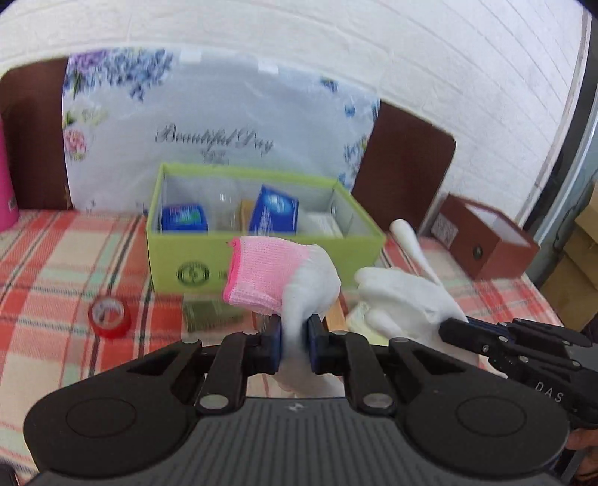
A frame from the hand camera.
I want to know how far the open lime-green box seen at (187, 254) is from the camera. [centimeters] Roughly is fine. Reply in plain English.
The open lime-green box seen at (187, 254) appears at a camera distance of 26 cm.
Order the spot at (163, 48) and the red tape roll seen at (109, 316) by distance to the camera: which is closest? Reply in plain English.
Comparing how far the spot at (163, 48) and the red tape roll seen at (109, 316) are from the camera, the nearer is the red tape roll seen at (109, 316).
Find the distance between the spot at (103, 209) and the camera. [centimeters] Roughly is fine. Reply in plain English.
Seen from the camera, the spot at (103, 209) lies at a depth of 37 cm.
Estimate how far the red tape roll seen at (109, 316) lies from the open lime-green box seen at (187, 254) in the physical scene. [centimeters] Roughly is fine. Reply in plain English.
Measured point to point, the open lime-green box seen at (187, 254) and the red tape roll seen at (109, 316) are 11 cm apart.
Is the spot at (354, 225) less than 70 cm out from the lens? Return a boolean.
True
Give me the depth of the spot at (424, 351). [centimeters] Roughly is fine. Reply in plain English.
The camera sees the spot at (424, 351) at a depth of 9 cm.
